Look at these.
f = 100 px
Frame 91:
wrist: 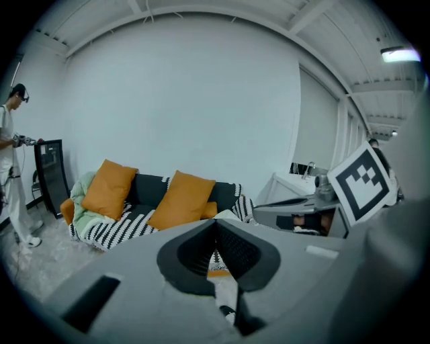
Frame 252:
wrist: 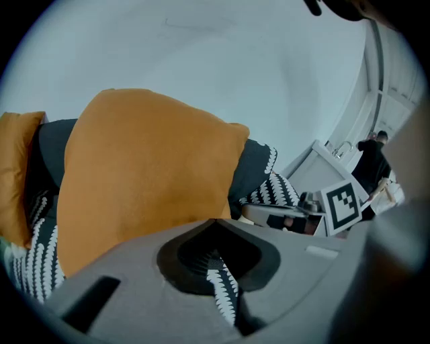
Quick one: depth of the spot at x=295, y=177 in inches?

27.7 inches

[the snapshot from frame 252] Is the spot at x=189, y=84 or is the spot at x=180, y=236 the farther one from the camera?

the spot at x=189, y=84

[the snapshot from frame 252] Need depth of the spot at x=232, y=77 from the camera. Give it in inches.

9.6 inches

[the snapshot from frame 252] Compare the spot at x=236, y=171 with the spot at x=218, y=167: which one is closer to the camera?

the spot at x=218, y=167

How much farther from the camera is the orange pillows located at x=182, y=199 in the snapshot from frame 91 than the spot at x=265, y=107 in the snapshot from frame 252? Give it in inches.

15.1 inches

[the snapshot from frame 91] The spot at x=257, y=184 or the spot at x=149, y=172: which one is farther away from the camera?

the spot at x=257, y=184

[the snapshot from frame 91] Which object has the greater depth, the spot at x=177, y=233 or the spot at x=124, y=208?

the spot at x=124, y=208

